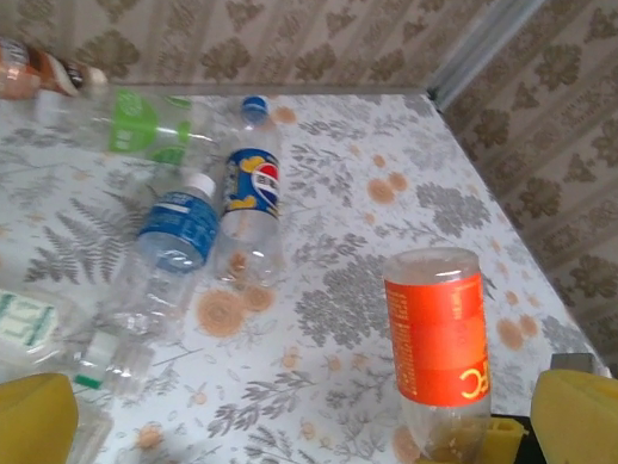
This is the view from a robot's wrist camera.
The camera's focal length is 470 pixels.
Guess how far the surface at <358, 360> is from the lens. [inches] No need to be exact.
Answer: It's roughly 18 inches from the lens.
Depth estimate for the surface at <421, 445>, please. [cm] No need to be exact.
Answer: 30 centimetres, roughly.
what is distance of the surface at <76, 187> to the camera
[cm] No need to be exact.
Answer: About 43 centimetres from the camera.
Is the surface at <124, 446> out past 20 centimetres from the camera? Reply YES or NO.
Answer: YES
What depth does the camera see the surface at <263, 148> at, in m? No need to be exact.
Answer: I'd estimate 0.52 metres.
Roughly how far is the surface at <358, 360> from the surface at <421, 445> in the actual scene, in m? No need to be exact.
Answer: Just about 0.17 metres.
